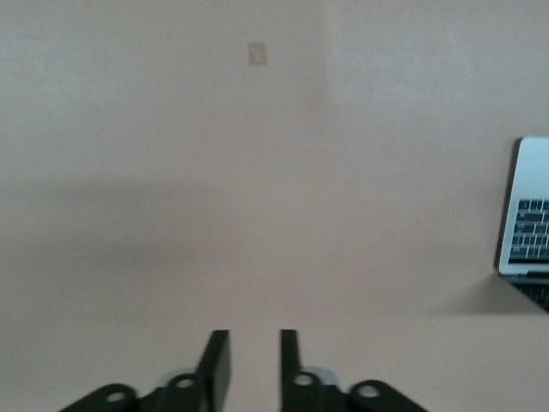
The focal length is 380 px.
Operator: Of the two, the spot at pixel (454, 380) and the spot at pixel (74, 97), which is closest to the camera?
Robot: spot at pixel (74, 97)
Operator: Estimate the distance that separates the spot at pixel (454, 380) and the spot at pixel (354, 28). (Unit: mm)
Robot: 582
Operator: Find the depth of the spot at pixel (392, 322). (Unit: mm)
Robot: 608
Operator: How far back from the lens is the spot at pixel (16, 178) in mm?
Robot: 551
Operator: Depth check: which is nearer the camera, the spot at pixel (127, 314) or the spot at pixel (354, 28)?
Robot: spot at pixel (354, 28)
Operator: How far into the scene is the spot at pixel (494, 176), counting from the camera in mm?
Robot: 559
